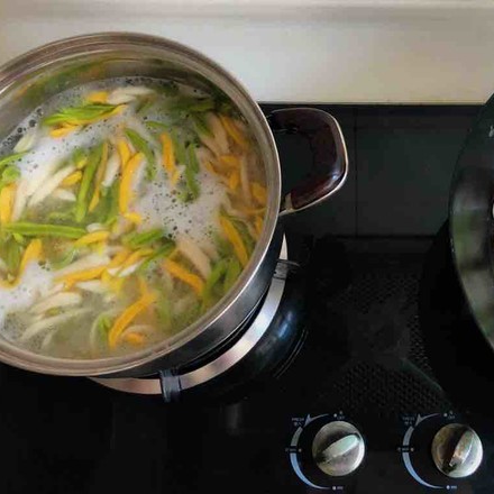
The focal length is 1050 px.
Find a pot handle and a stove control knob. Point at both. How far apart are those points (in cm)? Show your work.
Pot handle: at (320, 152), depth ≈ 89.2 cm
Stove control knob: at (338, 448), depth ≈ 92.8 cm
Offset across the image ≈ 26.0 cm
Depth offset = 92.8 − 89.2 = 3.6 cm
Total distance = √(offset across the image² + depth offset²) = √(26.0² + 3.6²) = 26.2 cm
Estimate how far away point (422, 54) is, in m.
1.089
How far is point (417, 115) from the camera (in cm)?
107.2
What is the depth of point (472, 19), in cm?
109.2
